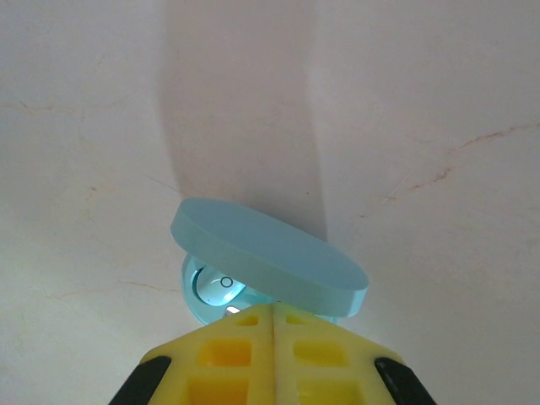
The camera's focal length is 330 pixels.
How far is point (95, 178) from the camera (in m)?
0.147
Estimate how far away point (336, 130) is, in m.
0.123
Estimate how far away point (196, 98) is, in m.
0.134
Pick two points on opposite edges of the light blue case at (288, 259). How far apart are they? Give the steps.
Actual span ≈ 5.8 cm
Endpoints: (184, 261), (346, 258)
Apparent span = sqrt((346 - 184)^2 + (261 - 258)^2) = 162 px
